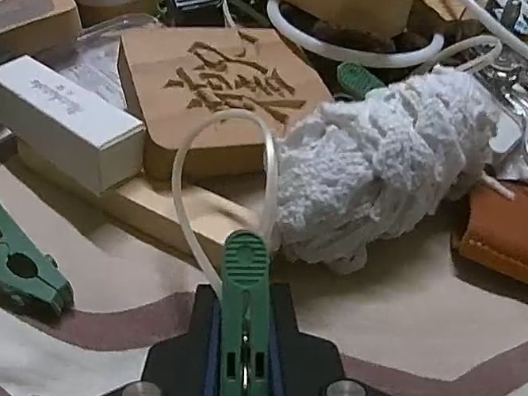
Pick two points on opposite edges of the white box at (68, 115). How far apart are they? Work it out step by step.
True span ≈ 2.6 cm
Endpoints: (43, 157), (85, 88)
Apparent span = √((85 - 43)² + (157 - 88)²) = 81 px
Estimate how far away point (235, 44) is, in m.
0.185
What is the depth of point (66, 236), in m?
0.145
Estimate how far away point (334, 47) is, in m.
0.183
